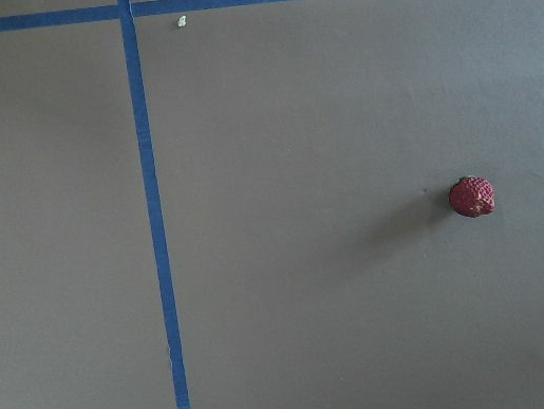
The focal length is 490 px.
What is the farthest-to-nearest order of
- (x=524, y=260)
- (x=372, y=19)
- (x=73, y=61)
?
(x=524, y=260)
(x=372, y=19)
(x=73, y=61)

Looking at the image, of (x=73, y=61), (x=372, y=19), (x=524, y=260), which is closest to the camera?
(x=73, y=61)

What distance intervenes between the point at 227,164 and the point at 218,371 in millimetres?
159

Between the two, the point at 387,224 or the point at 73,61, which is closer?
the point at 73,61

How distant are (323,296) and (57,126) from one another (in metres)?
0.235

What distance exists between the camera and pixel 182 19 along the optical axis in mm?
349

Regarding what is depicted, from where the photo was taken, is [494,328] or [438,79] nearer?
[438,79]

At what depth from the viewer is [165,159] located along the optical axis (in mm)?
359

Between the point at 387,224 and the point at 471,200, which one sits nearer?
the point at 471,200

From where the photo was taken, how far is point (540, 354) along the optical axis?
41.0 cm

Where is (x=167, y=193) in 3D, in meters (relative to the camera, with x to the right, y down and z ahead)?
(-0.077, -0.008, 0.361)

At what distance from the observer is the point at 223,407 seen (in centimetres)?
38.2

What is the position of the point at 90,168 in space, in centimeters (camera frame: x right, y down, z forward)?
(-13.2, -2.6, 35.3)

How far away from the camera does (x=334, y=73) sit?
367 millimetres

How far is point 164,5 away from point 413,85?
7.62 inches

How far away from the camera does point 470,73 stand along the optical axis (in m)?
0.380

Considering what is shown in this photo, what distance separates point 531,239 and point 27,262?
1.273 ft

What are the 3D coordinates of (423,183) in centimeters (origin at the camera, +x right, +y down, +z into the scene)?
(11.6, -1.6, 38.4)

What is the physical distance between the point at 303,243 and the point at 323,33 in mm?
158

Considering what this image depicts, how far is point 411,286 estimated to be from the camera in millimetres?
391

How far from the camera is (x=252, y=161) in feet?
1.202

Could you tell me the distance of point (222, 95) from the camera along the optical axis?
35.9cm

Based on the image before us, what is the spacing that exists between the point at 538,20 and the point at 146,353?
1.290 feet
